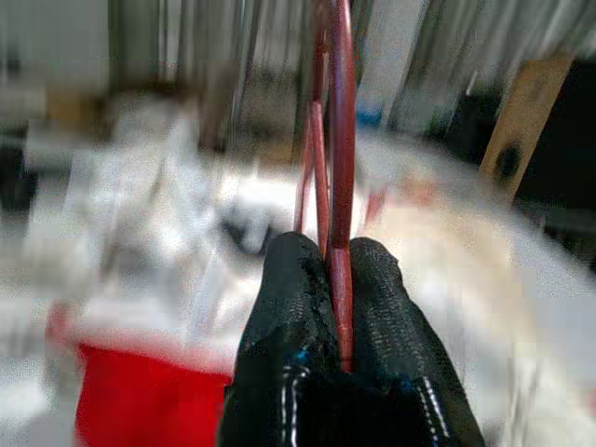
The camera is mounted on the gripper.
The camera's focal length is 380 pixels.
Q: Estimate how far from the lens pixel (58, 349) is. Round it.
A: Somewhere near 0.26 metres.
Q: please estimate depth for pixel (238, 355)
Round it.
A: The camera is 0.06 metres from pixel (238, 355).
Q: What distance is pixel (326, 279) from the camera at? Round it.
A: I'd estimate 0.07 metres.
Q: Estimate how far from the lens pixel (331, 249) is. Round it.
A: That's 0.08 metres.
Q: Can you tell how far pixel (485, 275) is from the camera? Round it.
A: 0.38 metres or so.
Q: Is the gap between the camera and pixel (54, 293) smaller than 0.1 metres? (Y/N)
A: N
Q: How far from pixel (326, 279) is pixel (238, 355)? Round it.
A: Close to 0.02 metres.
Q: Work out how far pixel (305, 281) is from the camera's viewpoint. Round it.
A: Its depth is about 0.07 metres.
